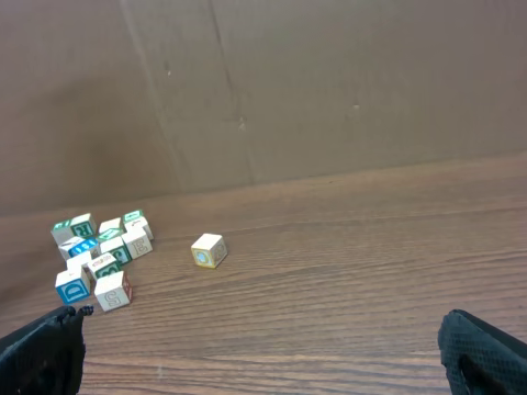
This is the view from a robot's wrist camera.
Input: What left-right shift would put the TCP in line with the pale wooden cube at <209, 248>?
Output: left 3.0 inches
Input: Report fingertip-to-blue-lettered cube at <71, 285> range.
Output: 16.5 inches
Input: How far forward, along the gripper's axis, is the pale wooden cube at <209, 248> from the tips of the jaws?
Output: 11.6 inches
